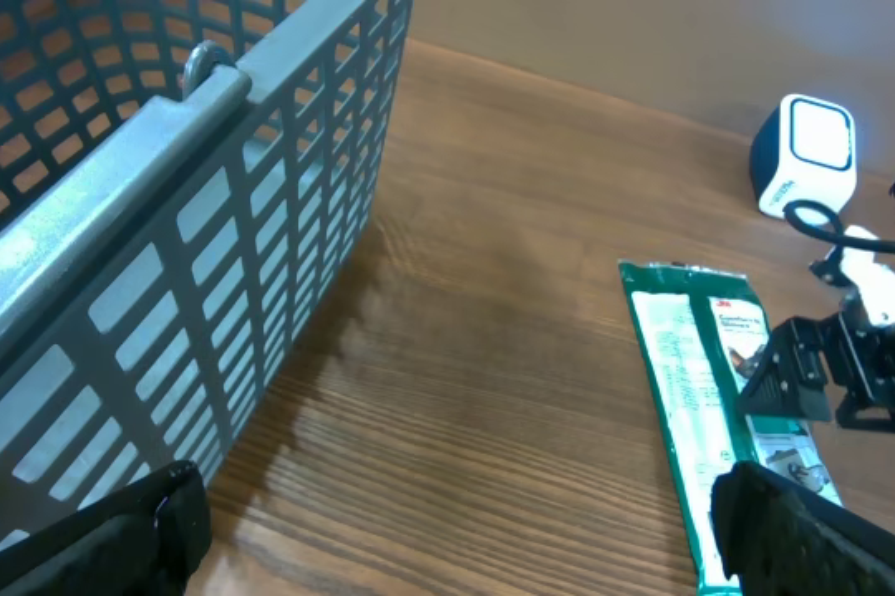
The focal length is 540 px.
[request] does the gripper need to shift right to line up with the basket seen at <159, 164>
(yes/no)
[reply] no
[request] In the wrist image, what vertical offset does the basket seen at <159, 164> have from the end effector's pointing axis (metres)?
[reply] Shift 0.044 meters up to line up.
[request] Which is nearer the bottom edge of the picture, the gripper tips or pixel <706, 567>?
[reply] Pixel <706, 567> is nearer the bottom of the picture than the gripper tips.
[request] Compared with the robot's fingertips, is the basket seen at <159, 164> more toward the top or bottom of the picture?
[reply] The basket seen at <159, 164> is nearer the top of the picture than the robot's fingertips.
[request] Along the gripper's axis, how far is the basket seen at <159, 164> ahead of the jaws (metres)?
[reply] Still 0.061 meters.
